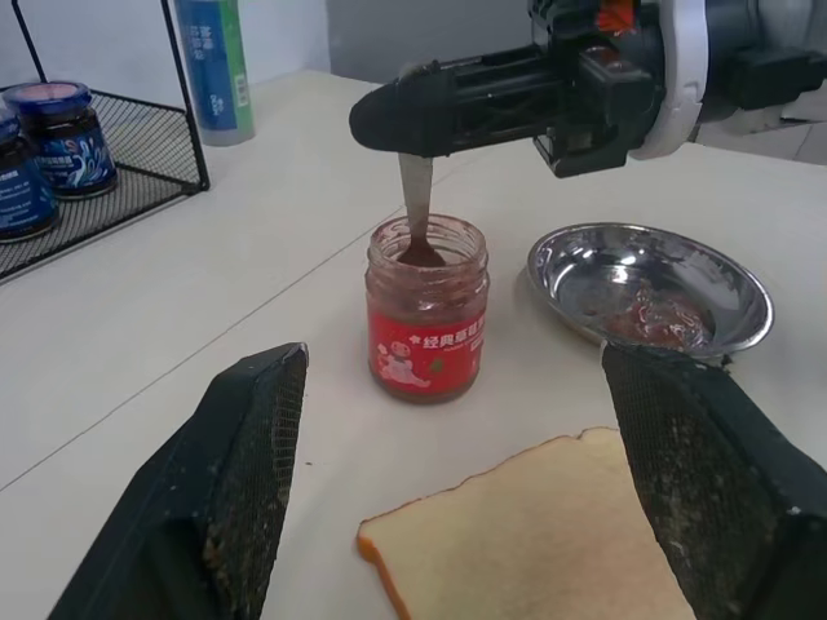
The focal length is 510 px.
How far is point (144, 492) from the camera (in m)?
0.061
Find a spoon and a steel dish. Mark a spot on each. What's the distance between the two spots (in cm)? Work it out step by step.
Spoon: pixel (414, 208), depth ≈ 22.3 cm
Steel dish: pixel (653, 279), depth ≈ 33.5 cm
Difference in the image plane ≈ 15.9 cm
Depth difference = 33.5 - 22.3 = 11.2 cm
Straight-line distance = √(difference in the image plane² + depth difference²) = √(15.9² + 11.2²) = 19.4 cm
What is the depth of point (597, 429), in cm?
22.7
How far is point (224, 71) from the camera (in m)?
0.493
